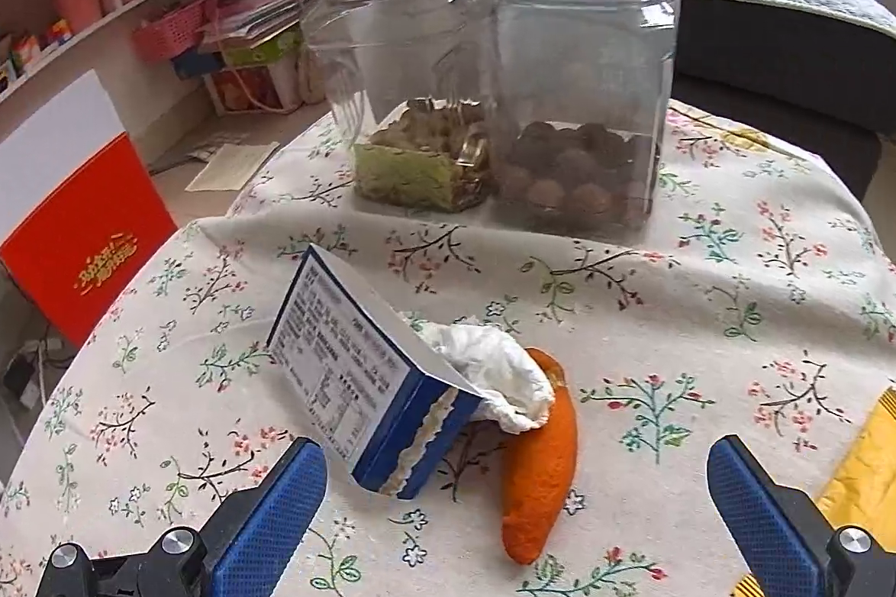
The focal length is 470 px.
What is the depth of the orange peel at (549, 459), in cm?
16.7
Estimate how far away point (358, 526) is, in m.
0.165
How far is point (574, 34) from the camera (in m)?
0.172
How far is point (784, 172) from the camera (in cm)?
27.0
